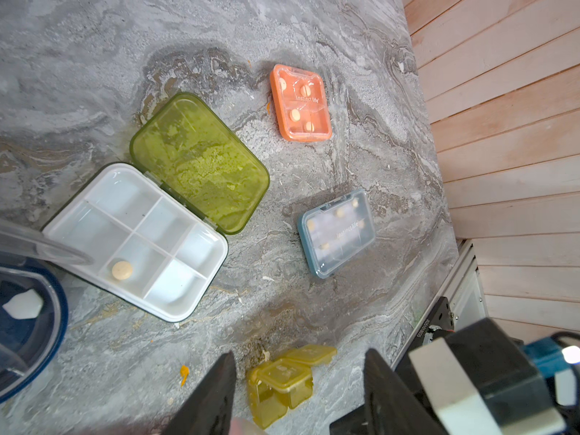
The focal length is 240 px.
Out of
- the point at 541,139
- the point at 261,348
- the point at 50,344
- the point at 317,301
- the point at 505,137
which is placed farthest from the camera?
the point at 505,137

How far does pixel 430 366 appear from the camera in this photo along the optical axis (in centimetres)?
12.1

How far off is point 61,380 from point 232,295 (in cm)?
10.9

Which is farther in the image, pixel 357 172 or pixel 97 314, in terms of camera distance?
pixel 357 172

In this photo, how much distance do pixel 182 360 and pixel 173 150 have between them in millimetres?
148

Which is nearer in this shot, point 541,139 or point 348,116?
point 348,116

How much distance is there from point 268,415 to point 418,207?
38.2 cm

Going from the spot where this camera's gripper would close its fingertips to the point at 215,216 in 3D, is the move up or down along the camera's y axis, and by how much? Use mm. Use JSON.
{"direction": "up", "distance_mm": 53}

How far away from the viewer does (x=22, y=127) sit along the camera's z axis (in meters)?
0.145

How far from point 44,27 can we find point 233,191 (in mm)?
145

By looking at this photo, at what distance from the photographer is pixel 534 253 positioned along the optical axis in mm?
509

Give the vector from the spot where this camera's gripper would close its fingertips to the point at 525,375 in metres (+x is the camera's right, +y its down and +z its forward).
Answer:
(0.097, 0.011, 0.004)

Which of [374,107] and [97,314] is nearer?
[97,314]

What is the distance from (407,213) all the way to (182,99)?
364mm

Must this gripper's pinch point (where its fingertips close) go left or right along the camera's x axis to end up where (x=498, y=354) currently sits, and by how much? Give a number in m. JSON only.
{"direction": "right", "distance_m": 0.093}

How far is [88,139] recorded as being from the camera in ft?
0.533

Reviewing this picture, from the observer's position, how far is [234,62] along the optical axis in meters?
0.231

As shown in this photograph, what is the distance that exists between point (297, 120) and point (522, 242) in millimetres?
595

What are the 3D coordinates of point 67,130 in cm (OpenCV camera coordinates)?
(-13.7, -5.1, 15.7)

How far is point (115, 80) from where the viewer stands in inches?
6.85

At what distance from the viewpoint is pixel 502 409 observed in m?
0.100

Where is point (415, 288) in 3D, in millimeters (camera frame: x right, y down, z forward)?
(212, 112, 399)

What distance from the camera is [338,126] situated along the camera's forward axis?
12.44 inches

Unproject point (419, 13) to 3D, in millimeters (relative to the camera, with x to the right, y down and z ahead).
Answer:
(283, -413, 525)

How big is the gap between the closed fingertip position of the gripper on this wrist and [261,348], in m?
0.144

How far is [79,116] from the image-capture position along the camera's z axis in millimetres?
161

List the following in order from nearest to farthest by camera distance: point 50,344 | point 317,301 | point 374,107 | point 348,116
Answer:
1. point 50,344
2. point 317,301
3. point 348,116
4. point 374,107
